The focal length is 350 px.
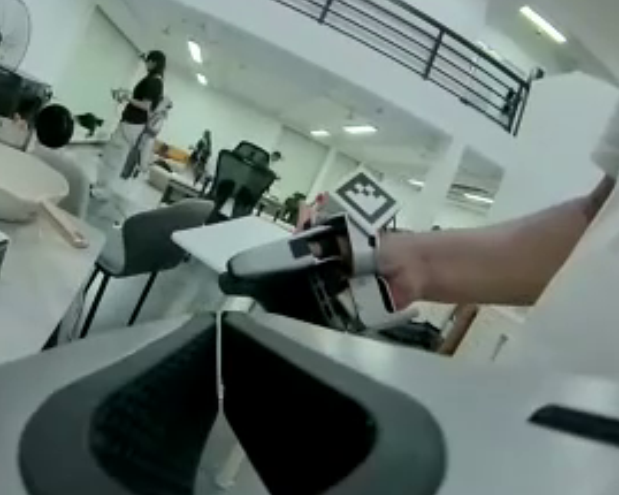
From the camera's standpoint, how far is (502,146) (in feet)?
13.897

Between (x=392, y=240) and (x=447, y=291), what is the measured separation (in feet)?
0.289

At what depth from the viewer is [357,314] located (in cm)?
34.9

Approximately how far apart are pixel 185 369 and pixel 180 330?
12 millimetres

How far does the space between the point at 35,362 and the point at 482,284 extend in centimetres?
41.7

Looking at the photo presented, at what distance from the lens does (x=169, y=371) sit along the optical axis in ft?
0.282

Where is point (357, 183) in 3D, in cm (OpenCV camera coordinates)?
(5.4, -6.9, 38.7)

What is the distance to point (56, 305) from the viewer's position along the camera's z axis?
432 mm

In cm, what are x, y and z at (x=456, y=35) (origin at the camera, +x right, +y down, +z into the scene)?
(189.4, -239.8, 367.5)

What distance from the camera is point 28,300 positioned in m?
0.399

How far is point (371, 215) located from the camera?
37.3 cm

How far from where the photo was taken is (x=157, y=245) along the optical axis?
118.1cm

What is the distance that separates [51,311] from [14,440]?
18.85 inches

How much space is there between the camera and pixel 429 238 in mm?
397

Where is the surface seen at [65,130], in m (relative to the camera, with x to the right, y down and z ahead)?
(-2.290, -1.033, 2.630)

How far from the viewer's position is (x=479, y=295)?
406mm
